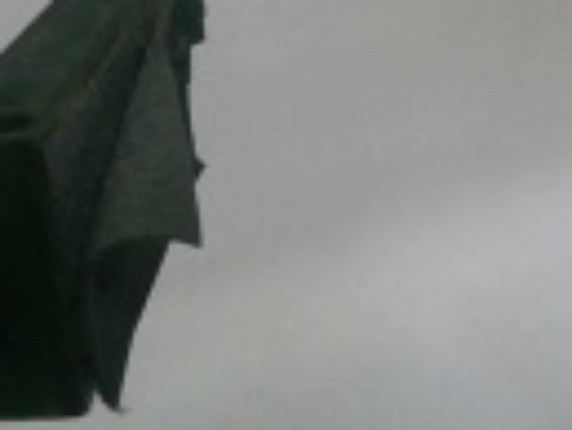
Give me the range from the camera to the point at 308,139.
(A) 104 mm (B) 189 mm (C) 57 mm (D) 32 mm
B
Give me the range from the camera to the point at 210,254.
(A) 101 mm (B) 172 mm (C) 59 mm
B
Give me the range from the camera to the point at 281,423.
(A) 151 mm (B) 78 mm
A
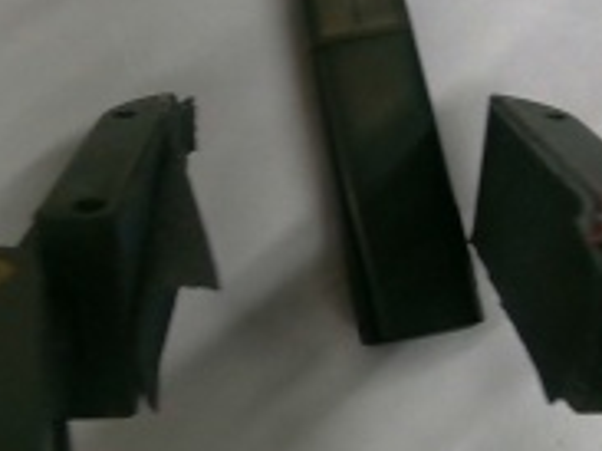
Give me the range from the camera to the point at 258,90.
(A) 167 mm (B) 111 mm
B
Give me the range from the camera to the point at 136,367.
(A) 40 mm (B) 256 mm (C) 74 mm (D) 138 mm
C
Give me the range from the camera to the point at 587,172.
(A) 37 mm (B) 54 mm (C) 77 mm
C
